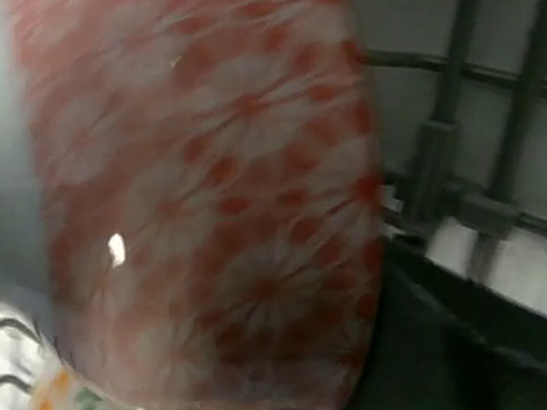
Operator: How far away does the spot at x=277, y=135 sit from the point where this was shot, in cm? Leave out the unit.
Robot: 9.3
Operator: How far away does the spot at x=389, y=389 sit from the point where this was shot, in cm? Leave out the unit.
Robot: 9.6
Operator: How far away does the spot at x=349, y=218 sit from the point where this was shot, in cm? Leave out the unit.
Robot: 9.6
